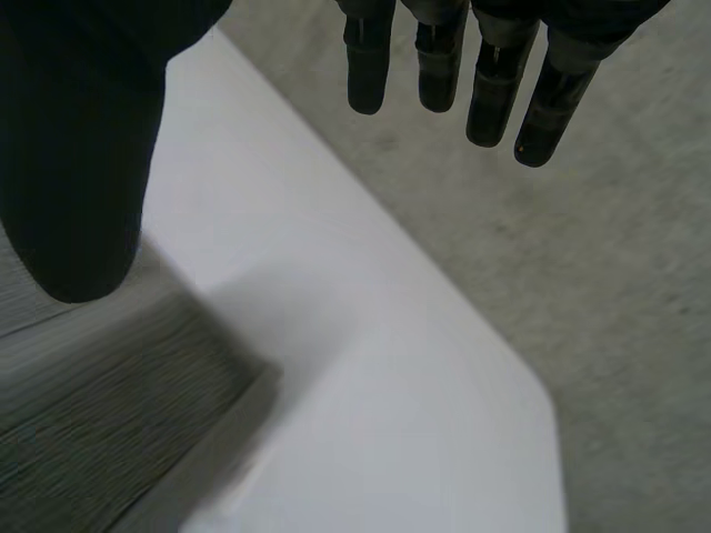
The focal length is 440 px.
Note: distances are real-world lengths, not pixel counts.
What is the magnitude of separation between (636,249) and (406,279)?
298 mm

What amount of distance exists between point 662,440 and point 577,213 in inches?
13.81

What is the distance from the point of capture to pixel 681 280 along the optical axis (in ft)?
1.810

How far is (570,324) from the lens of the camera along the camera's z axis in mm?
615

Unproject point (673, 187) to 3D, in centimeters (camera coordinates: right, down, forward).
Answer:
(39.1, -9.2, 52.6)

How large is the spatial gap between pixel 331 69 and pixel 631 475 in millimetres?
744

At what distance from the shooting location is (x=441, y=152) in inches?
24.01

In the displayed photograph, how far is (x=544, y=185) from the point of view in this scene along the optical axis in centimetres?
57.7

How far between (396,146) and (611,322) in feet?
1.266

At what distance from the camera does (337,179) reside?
24.22 inches

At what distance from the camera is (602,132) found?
1.760 ft

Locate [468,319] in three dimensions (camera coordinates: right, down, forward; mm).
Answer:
(165, 80, 621)

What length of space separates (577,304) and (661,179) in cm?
18.9

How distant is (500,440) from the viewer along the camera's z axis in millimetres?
457

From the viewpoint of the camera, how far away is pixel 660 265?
556 mm

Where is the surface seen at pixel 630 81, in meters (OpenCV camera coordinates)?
(0.329, -0.214, 0.512)

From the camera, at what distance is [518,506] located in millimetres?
400

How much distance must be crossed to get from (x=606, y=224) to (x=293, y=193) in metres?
0.403
